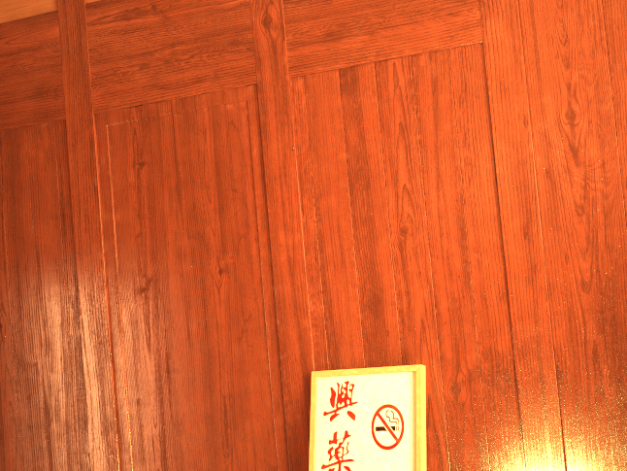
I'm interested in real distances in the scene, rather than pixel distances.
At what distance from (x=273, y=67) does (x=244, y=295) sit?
0.80 metres

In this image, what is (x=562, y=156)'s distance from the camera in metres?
2.59

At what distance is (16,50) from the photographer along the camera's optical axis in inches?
137

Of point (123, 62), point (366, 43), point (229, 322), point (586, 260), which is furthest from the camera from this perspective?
point (123, 62)

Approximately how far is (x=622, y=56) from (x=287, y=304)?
53.3 inches

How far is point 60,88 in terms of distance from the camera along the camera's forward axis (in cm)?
339

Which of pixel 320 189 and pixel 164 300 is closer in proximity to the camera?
pixel 320 189

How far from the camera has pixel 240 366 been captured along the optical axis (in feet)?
9.95

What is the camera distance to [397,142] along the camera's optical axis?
9.25 ft

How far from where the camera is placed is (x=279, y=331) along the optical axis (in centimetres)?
296

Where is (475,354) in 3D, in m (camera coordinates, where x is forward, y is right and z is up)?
(2.68, 0.51, -0.38)

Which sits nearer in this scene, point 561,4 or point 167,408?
point 561,4

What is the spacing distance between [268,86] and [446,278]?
0.92 meters

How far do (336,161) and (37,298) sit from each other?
131 cm

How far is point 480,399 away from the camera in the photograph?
8.74 ft

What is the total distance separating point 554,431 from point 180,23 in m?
1.92

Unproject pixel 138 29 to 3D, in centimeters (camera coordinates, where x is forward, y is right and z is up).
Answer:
(325, -63, 75)

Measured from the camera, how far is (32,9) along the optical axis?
347cm

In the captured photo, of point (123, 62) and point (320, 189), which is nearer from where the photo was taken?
point (320, 189)

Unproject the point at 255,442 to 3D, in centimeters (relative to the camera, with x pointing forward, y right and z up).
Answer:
(300, -20, -71)

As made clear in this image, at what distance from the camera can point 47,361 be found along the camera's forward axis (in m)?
3.37

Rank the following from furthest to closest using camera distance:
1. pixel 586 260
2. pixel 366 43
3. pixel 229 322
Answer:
pixel 229 322 > pixel 366 43 > pixel 586 260

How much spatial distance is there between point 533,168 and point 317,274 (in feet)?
2.65
